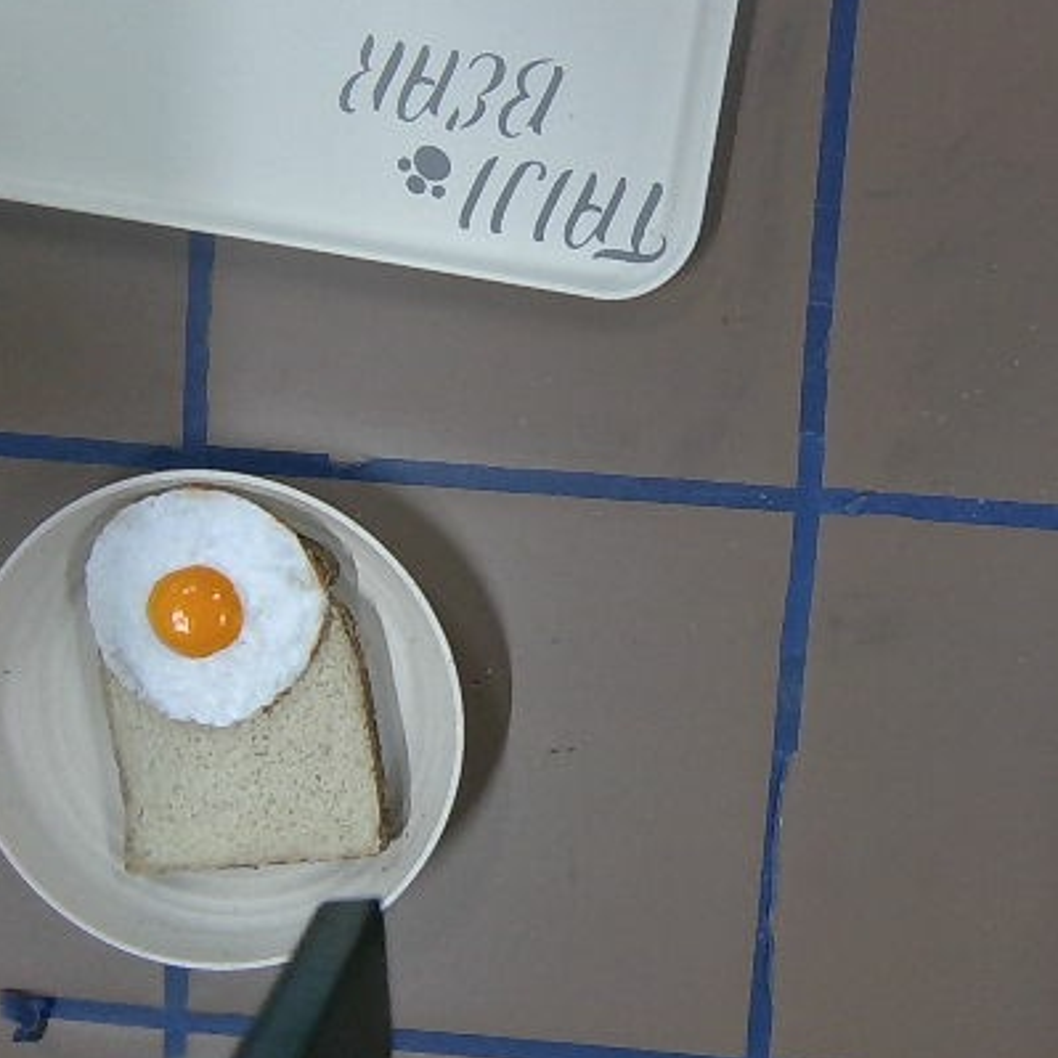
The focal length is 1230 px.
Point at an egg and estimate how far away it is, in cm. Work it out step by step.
Position in the image: (208, 605)
Opposite edges: (151, 497), (257, 709)
Span in the image = sqrt((257 - 151)^2 + (709 - 497)^2) = 237 px
Actual span ≈ 9.1 cm
Depth = focal length * actual span / span in the image = 1230 * 9.1 / 237 = 47.2 cm
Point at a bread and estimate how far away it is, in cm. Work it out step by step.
Position in the image: (282, 786)
Opposite edges: (117, 757), (375, 724)
Span in the image = sqrt((375 - 117)^2 + (757 - 724)^2) = 260 px
Actual span ≈ 10.6 cm
Depth = focal length * actual span / span in the image = 1230 * 10.6 / 260 = 50.1 cm
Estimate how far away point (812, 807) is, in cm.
49.9
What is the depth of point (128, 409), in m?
0.498
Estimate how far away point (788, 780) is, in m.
0.499
